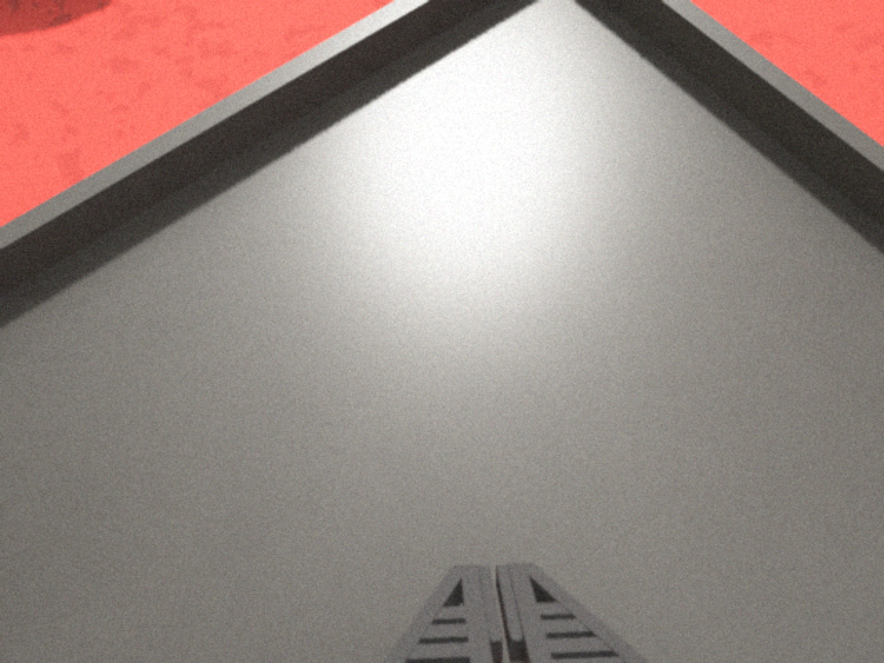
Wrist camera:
Query: By how much should the gripper move forward to bring its tips level with the tray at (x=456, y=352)? Tell me briefly.
Result: That'd be 82 mm.
Query: By how much should the gripper move forward to bring its tips level with the point at (x=665, y=627)? Tell me briefly.
Result: That'd be 38 mm.
Query: By how much should the gripper move forward to bring its tips level with the point at (x=406, y=50)? Tell me briefly.
Result: That'd be 147 mm.
Query: By how much should the gripper move forward to bring its tips level with the point at (x=520, y=424)? Tell me briefly.
Result: That'd be 69 mm.
Query: In the gripper's own coordinates, how far up or down is the tray from its approach axis? Tell me briefly.
Result: About 18 mm up.
Query: From the jaws, how far left or right is the point at (x=665, y=627)? Tell me briefly.
Result: Best guess: 45 mm to the right.
Query: Am I supposed to move up or down in my camera frame to point at the point at (x=665, y=627)? Tell me briefly.
Result: Go down.
